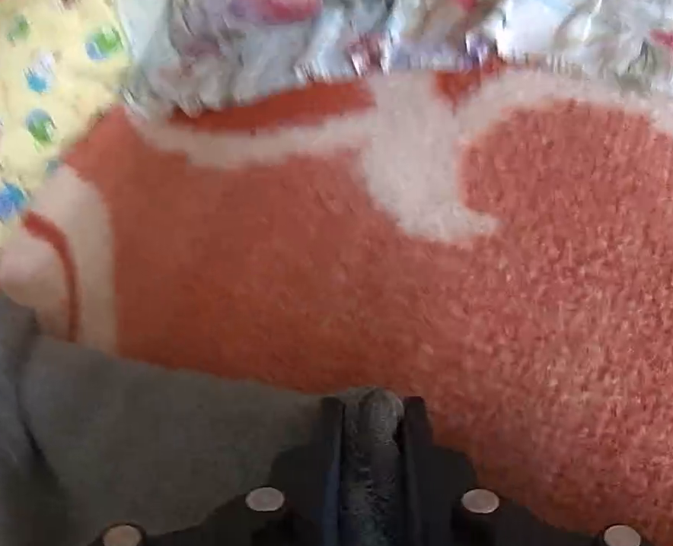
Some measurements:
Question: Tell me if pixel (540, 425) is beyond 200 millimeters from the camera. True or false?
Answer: False.

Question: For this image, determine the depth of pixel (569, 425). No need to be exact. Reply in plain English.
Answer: Roughly 107 millimeters.

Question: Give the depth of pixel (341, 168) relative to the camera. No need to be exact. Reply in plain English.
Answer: Estimated at 186 millimeters.

